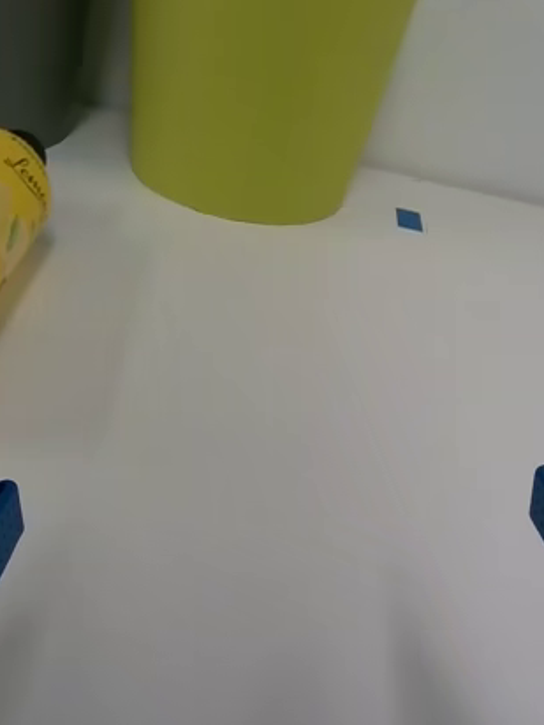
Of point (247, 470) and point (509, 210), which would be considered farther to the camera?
point (509, 210)

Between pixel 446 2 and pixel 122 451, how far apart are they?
0.444 meters

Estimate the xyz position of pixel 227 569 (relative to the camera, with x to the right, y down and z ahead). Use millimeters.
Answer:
(-14, 64, 223)

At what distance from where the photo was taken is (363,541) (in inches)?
9.60

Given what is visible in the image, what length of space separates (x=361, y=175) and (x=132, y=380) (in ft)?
1.150

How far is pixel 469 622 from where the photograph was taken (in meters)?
0.225

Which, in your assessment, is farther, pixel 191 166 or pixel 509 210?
pixel 509 210

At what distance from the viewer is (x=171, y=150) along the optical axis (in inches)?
16.68

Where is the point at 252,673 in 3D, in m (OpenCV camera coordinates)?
(-0.005, 0.084, 0.197)

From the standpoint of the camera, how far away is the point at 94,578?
211 mm

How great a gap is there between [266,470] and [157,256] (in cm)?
16.5

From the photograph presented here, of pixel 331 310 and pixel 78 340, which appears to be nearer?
pixel 78 340

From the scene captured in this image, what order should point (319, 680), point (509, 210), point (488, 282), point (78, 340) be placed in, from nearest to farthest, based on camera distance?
point (319, 680) → point (78, 340) → point (488, 282) → point (509, 210)

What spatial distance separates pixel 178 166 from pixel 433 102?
250 mm

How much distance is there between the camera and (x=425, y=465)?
0.282 meters

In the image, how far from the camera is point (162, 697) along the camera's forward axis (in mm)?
187

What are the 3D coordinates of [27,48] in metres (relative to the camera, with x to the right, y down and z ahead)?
(-0.154, -0.197, 0.415)

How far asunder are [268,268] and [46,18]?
215mm

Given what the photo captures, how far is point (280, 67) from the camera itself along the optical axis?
37.7 centimetres

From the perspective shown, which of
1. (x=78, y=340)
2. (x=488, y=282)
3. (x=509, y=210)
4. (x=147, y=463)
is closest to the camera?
(x=147, y=463)

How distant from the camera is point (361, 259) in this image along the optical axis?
429 millimetres

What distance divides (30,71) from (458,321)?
0.310 meters

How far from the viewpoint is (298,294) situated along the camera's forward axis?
1.233 feet
